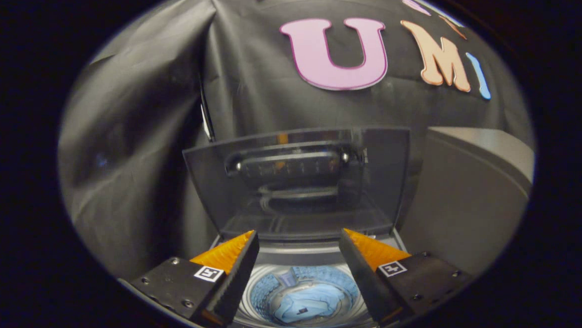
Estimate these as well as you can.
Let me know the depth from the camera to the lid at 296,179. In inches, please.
About 9.1 in.
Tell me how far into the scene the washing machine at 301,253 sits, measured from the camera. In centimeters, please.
About 24.8 cm.
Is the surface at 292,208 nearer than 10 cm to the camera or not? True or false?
False.
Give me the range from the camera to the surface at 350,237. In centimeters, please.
About 11.7 cm.
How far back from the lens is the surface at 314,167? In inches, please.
About 8.5 in.
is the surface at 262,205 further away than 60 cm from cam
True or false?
False.
